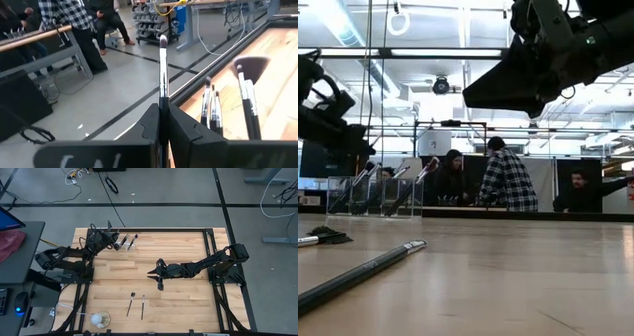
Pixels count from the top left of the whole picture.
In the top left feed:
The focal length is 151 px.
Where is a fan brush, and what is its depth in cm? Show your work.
Pixel: (250, 65)
Opposite edges: (244, 78), (253, 56)
Span in pixels = √((253 − 244)² + (78 − 56)²) = 24 px
Actual span ≈ 2.6 cm
Depth = focal length × actual span / span in pixels = 151 × 2.6 / 24 = 16.4 cm
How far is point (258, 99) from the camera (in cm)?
27.7
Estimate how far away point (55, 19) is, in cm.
210.8
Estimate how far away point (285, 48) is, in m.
0.41
